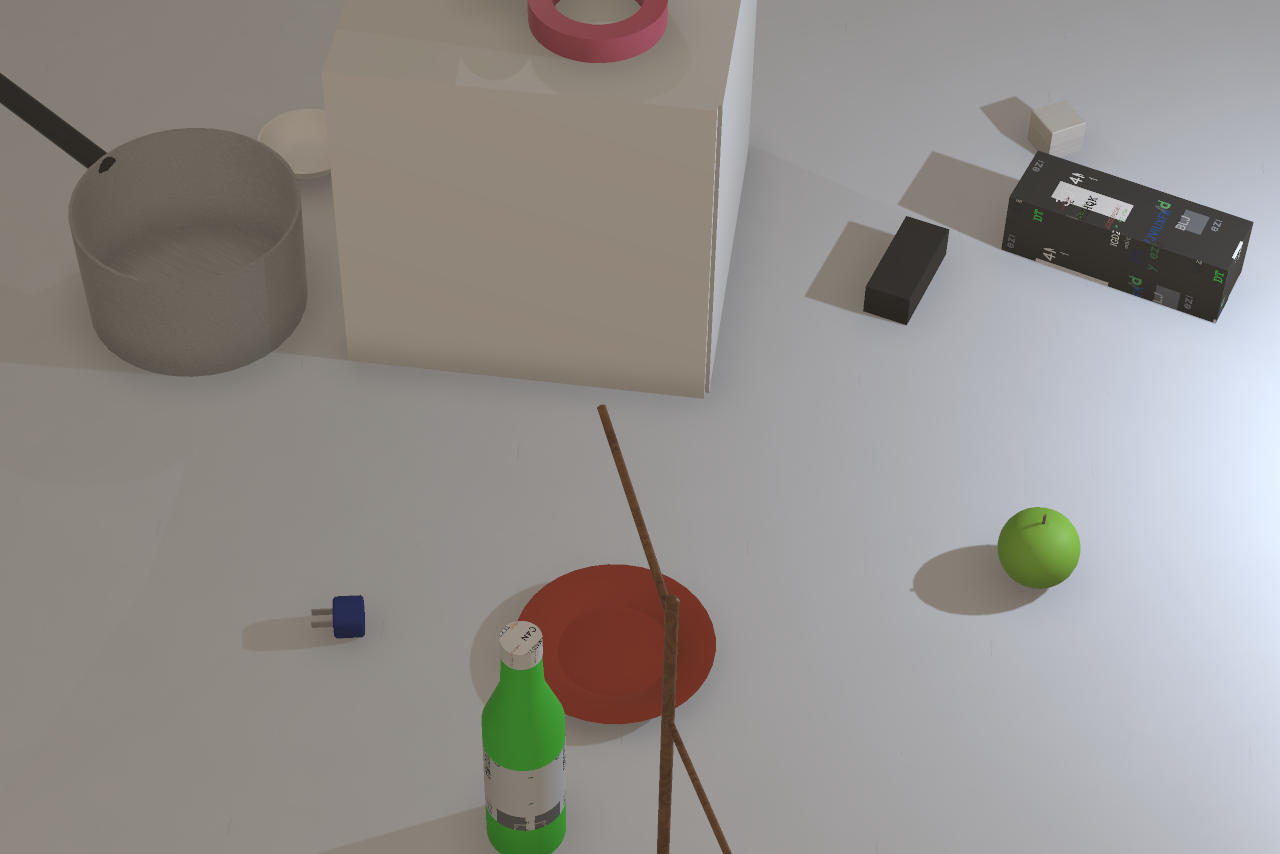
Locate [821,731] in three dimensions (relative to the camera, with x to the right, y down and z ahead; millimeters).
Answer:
(142, 237, 2099)

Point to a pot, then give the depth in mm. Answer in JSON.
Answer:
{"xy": [182, 235], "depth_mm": 2463}

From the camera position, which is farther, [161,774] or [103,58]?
[103,58]

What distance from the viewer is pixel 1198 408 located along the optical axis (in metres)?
2.34

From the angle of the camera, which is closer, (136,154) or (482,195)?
(482,195)

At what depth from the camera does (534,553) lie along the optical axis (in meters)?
2.22

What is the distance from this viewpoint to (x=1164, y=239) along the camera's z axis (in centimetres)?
238.7

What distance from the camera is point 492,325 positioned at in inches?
90.85

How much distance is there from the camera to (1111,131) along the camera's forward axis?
8.485ft

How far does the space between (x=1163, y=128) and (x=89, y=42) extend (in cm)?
105.3

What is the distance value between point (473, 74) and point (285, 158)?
18.13 inches

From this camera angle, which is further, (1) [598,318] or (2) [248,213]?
(2) [248,213]

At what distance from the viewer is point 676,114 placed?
2.11 m

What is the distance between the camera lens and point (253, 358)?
2358mm

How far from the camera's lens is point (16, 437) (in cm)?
229.7

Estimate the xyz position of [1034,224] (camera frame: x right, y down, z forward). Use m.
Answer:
(0.356, -0.183, 2.431)

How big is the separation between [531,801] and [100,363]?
2.131 ft

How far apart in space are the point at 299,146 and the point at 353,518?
0.47 meters
